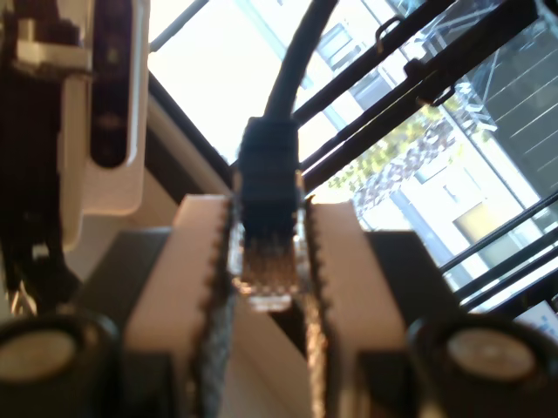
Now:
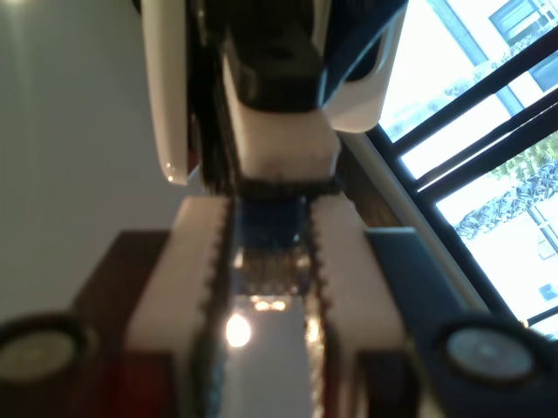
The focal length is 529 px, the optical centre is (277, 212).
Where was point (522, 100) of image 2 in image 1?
[344, 118]
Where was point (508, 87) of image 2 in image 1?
[332, 106]
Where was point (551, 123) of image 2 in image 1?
[372, 138]
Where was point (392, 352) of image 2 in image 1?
on the gripper
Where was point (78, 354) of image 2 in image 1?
on the gripper
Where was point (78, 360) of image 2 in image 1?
on the gripper
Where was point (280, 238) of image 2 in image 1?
moved
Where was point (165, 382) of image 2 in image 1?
on the gripper
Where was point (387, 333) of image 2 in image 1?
on the gripper
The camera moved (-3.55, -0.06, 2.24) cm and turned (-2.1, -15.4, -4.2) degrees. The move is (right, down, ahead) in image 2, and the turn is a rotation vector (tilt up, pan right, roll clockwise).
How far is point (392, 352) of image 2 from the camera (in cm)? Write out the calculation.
In image 1: it moves with the camera, so can't triangulate
Depth ~ 7.1 cm
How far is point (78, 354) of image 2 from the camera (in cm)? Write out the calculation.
In image 1: it moves with the camera, so can't triangulate
Depth ~ 6.6 cm
